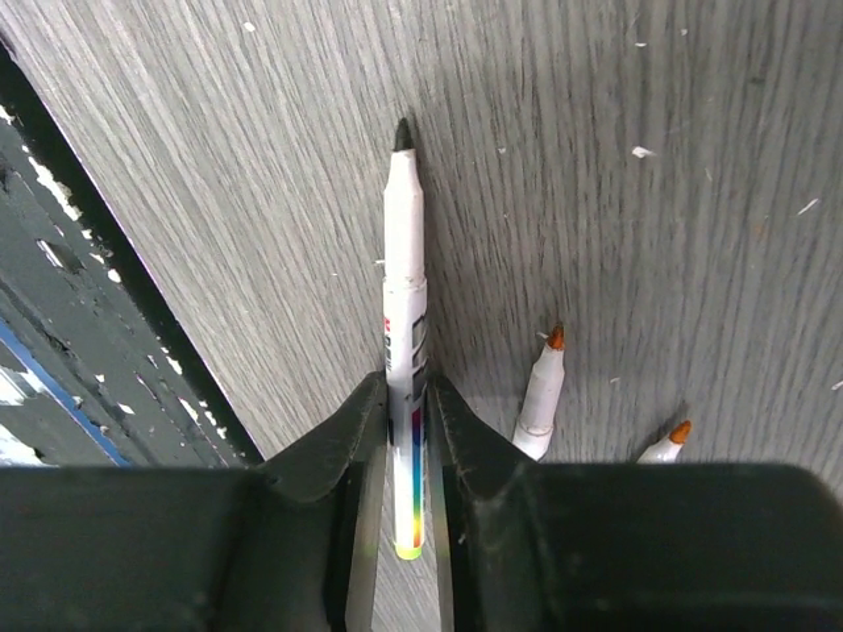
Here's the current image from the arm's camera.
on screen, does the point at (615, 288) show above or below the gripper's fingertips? above
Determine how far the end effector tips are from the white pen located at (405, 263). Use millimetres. roughly 46 millimetres
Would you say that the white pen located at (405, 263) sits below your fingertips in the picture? no
